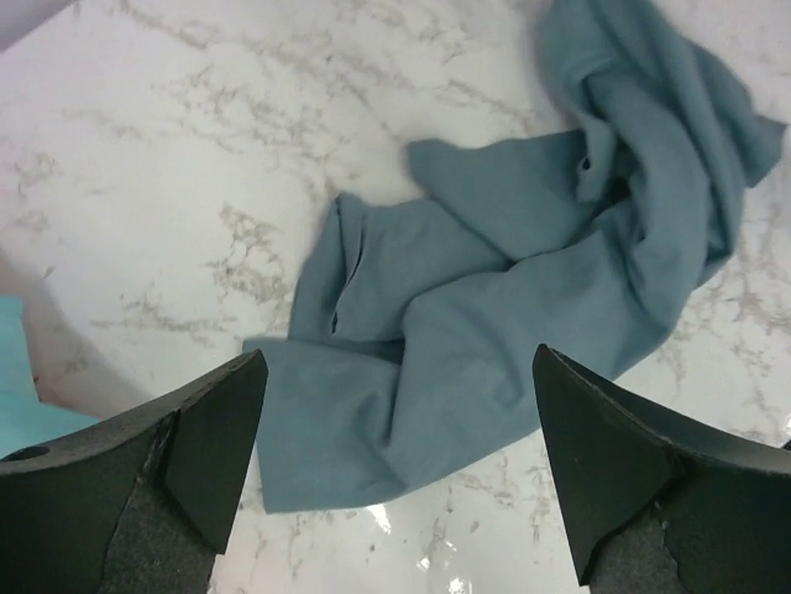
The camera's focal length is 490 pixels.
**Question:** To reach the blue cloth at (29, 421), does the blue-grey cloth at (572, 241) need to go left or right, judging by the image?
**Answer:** left

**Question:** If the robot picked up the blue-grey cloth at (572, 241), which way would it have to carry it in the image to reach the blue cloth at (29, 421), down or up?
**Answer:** down

